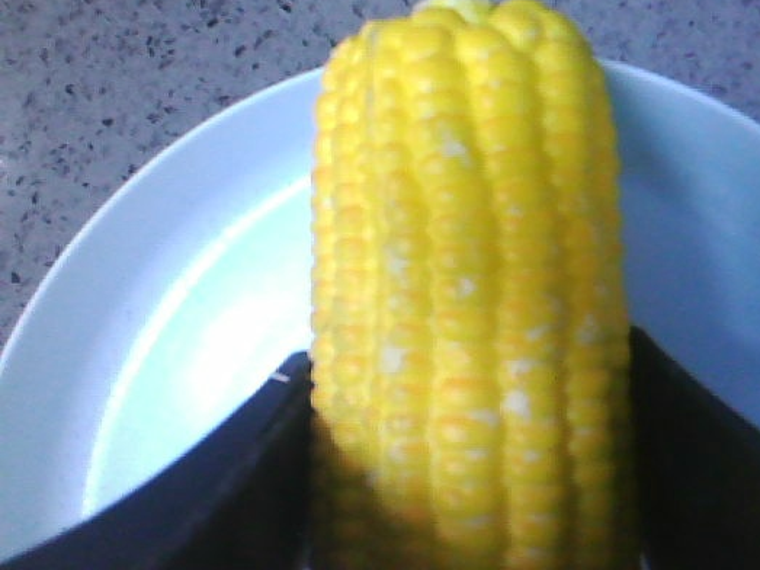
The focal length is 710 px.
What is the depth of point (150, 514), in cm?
6.9
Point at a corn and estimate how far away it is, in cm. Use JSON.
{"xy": [470, 348], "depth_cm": 9.1}
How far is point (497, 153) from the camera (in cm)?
9.7
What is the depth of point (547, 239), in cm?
9.5
